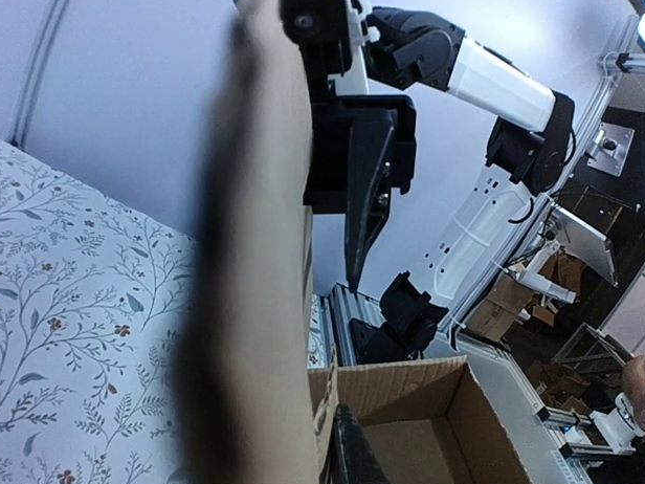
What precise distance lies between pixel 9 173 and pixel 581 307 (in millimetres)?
4678

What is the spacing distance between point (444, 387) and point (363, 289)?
21.29 inches

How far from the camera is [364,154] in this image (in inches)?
6.20

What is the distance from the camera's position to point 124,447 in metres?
0.229

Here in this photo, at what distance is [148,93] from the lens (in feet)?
1.749

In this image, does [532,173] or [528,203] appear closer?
[532,173]

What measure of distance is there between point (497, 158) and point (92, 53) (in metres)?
0.687

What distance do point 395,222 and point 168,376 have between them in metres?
0.498

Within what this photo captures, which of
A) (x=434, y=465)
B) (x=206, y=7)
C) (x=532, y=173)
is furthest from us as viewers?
(x=206, y=7)

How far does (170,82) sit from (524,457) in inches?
35.10

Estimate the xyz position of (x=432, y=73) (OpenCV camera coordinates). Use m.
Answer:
(0.090, -0.135, 0.257)

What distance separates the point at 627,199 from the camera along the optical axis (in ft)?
1.818

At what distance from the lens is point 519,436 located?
53.0cm

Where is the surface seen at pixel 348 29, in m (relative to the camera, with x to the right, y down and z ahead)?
(0.011, -0.087, 0.129)

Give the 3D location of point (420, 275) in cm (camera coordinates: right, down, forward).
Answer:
(12.9, 4.4, 45.9)

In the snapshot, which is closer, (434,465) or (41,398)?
(434,465)

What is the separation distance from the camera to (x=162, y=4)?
47.3cm

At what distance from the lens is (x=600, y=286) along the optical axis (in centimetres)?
314.9

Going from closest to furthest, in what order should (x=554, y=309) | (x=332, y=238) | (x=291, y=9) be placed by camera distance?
(x=291, y=9) < (x=332, y=238) < (x=554, y=309)

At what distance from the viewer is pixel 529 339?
3.566 m

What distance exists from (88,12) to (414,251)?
795mm

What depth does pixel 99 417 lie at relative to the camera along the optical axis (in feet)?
0.782
